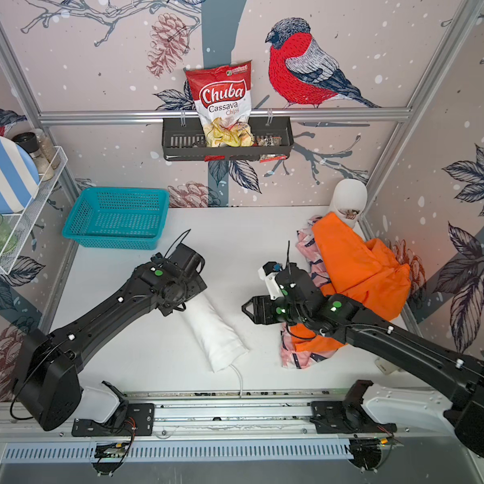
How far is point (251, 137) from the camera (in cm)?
89.8
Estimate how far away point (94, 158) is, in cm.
109.9
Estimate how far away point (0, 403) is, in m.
0.795
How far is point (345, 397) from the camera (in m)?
0.686
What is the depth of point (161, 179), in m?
1.190
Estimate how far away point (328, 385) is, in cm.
80.6
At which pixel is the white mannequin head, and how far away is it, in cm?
(349, 197), 112.3 cm
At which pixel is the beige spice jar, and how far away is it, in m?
(47, 161), 0.869 m
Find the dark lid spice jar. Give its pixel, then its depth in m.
(28, 140), 0.805 m
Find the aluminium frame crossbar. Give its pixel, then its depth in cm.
(42, 114), 94.0 cm
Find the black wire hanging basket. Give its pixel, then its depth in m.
(184, 138), 0.959 m
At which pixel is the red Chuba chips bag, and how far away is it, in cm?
(222, 94), 81.1 cm
